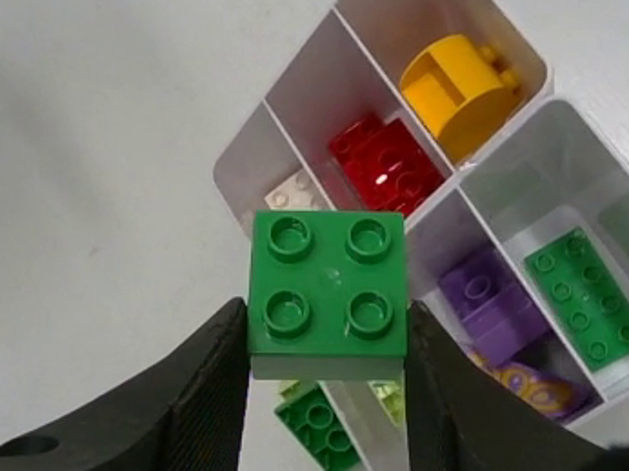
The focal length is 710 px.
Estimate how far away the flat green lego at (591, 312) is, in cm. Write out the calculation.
Physical size ≈ 6.3 cm
Edges: (549, 243), (620, 357)
Size in pixels = √((620 - 549)² + (357 - 243)²) = 134 px
Depth = focal length × physical size / size in pixels = 710 × 6.3 / 134 = 33.4 cm
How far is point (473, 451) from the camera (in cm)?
7.4
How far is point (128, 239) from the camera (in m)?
0.444
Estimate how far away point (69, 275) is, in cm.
45.3
